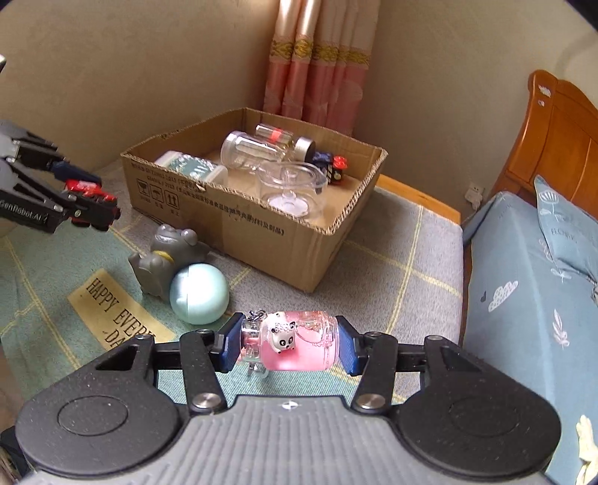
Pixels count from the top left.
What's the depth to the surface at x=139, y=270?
approx. 0.21 meters
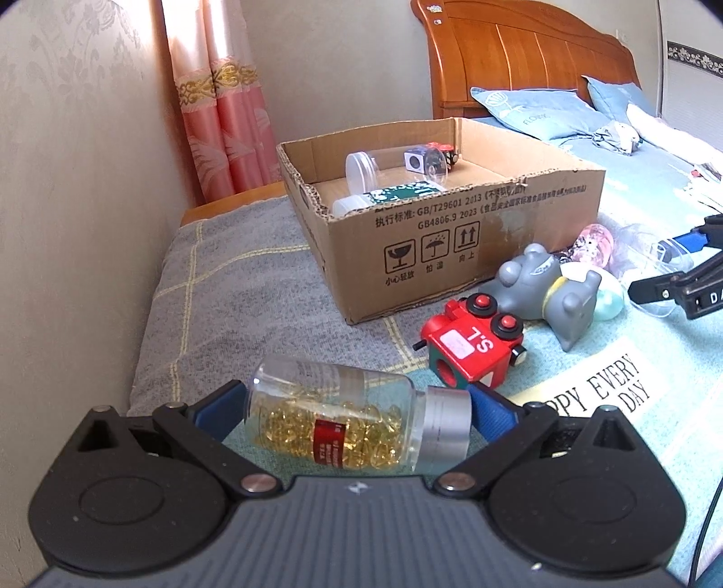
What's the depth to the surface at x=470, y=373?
approx. 0.15 meters
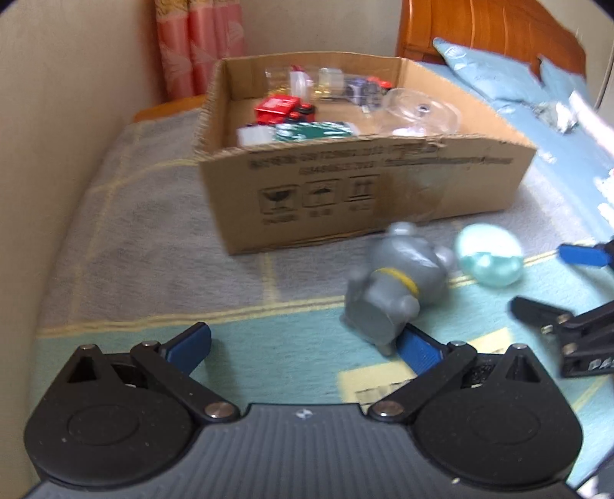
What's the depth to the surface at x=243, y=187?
approx. 0.14 meters
